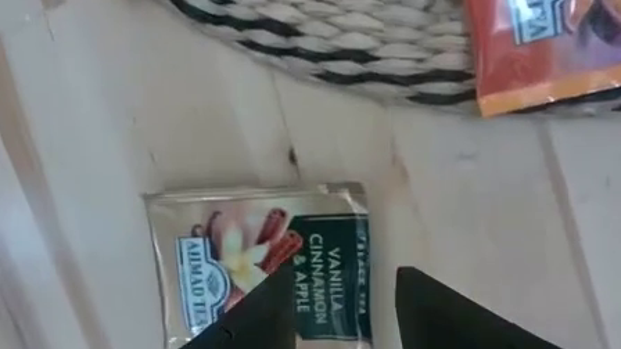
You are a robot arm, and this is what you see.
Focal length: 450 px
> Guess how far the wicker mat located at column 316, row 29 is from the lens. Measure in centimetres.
13.8
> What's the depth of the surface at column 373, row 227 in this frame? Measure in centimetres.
14.6
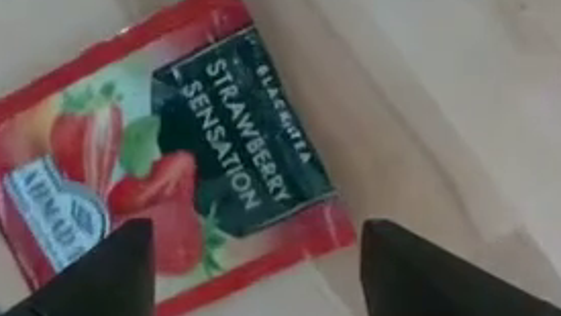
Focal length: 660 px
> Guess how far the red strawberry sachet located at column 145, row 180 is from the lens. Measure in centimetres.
14.7
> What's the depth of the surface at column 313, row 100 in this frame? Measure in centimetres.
15.0
